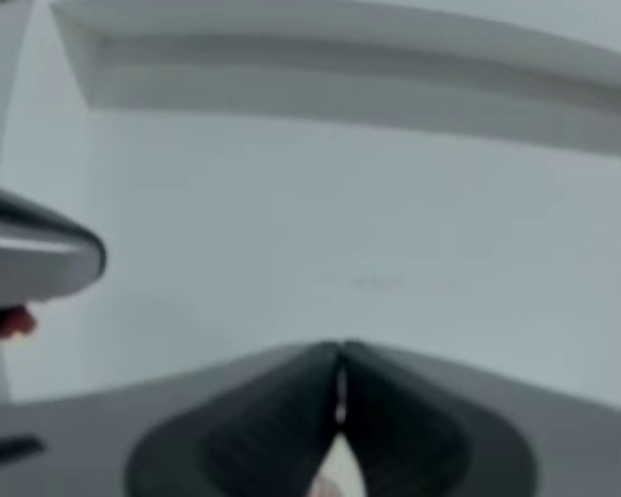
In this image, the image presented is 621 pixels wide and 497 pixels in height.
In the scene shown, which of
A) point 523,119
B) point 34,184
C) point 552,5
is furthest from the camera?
point 523,119

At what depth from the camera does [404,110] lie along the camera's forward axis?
570 mm

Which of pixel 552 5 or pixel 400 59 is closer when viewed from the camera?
pixel 552 5

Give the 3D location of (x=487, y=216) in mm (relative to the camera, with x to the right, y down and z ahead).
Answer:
(338, -54, 595)

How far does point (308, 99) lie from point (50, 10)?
0.493 metres

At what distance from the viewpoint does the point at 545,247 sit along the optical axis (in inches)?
23.60

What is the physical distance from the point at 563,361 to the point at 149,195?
935 millimetres

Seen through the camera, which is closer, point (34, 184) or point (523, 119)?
point (34, 184)

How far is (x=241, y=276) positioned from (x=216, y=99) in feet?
1.096

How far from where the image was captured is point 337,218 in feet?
1.994

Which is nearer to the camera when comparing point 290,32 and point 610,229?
point 290,32

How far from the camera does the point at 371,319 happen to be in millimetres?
635

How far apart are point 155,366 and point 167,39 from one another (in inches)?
25.82

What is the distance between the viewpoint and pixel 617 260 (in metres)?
0.597

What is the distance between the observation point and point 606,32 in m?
0.367

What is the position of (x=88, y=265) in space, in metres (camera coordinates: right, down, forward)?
(-0.098, 0.010, 0.138)

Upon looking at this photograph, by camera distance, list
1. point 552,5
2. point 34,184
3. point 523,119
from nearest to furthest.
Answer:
point 552,5 < point 34,184 < point 523,119

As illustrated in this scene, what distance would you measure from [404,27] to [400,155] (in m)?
0.226

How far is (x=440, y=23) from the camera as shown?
0.423m

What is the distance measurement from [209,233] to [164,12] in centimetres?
39.9

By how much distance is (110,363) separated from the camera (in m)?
0.671

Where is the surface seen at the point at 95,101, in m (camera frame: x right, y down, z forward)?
(-0.447, -0.280, 0.589)

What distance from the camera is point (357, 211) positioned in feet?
1.983
